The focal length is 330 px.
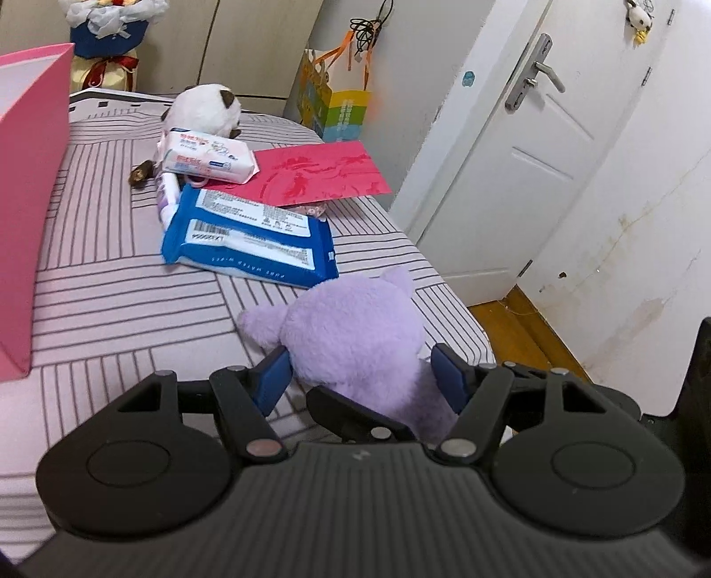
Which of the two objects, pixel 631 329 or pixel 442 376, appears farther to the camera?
pixel 631 329

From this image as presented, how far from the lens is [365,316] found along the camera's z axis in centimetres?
15.2

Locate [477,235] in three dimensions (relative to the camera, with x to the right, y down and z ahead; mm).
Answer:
(381, -123, 1015)

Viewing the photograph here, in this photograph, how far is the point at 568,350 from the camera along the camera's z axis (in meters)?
1.30

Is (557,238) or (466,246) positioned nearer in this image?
(466,246)

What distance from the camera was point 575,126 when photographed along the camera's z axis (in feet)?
2.69

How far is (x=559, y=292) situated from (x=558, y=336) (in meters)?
0.21

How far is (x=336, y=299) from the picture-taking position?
0.16 meters

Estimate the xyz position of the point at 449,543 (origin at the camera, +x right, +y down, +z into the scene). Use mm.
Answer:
(13, 40, 35)

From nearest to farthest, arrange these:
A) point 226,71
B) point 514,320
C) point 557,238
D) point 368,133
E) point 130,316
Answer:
point 130,316 → point 368,133 → point 226,71 → point 557,238 → point 514,320

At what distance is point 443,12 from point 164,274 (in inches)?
29.14

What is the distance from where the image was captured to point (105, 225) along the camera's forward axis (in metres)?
0.20

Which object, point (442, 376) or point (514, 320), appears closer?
point (442, 376)

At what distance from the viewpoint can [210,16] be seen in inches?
26.57

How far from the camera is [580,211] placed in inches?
47.11

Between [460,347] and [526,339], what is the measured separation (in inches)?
54.89

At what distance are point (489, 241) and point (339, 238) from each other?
90.7cm

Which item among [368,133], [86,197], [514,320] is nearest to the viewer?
[86,197]

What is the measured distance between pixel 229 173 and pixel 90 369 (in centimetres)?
19.1

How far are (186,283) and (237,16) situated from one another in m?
0.97

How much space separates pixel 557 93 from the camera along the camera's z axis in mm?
685

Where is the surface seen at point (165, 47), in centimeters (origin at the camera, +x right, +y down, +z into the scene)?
(-56.2, -65.6, 66.9)

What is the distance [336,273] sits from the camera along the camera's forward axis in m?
0.24
